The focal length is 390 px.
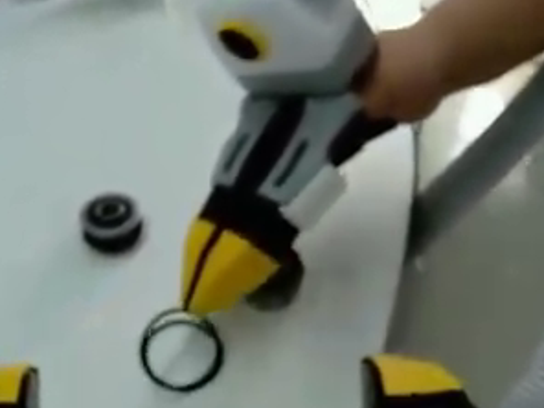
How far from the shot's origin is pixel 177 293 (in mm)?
227

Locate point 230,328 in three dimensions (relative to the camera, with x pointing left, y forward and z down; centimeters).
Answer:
(2.2, 21.6, 7.1)

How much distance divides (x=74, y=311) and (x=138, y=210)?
8.1 cm

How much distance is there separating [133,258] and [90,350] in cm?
7.1

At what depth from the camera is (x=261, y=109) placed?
219mm

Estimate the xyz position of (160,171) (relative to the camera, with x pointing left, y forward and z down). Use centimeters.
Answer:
(9.1, 31.2, -2.6)

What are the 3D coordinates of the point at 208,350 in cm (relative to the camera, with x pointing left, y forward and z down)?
(3.2, 20.3, 8.1)

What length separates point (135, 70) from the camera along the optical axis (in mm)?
460

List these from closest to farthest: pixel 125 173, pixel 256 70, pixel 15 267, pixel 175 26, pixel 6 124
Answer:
1. pixel 256 70
2. pixel 15 267
3. pixel 125 173
4. pixel 6 124
5. pixel 175 26

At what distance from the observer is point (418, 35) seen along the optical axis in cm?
20.3

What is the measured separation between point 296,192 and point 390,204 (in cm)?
16.9

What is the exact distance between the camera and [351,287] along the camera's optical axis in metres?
0.25

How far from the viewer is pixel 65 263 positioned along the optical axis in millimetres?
227

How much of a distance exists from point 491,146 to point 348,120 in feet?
0.56

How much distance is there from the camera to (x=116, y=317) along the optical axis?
207 mm

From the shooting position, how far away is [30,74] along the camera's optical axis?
43.6 cm

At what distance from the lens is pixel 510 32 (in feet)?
0.61

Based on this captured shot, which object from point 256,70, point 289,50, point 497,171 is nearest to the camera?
point 289,50

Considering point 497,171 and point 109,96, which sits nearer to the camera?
point 497,171

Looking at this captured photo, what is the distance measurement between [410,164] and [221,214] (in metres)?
0.24

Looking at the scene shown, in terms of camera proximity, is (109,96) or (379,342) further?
(109,96)

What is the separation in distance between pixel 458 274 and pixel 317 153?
0.19 meters
